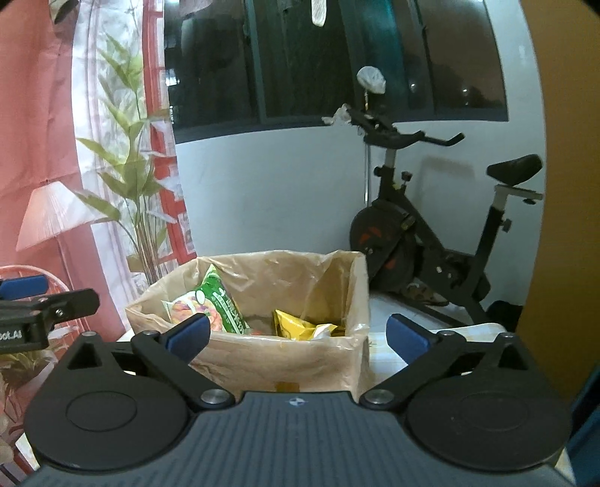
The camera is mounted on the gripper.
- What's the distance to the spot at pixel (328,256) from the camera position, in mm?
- 424 millimeters from the camera.
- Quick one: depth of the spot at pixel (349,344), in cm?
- It's roughly 23.6 centimeters from the lens.
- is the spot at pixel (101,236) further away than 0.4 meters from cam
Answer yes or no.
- Yes
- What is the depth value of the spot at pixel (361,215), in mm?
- The depth is 1498 millimeters.
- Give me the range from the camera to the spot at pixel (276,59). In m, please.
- 1.375 meters from the camera.
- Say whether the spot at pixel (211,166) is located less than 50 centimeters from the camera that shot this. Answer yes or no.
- No
